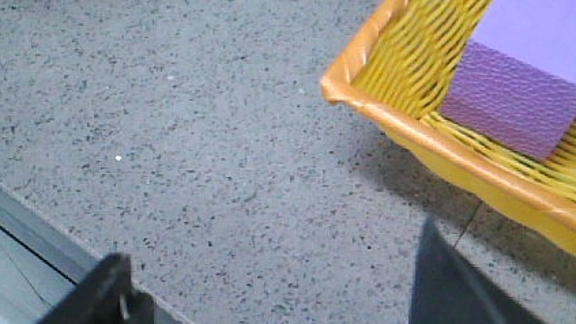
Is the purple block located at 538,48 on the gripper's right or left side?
Right!

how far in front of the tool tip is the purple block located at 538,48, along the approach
Still 8.3 in.

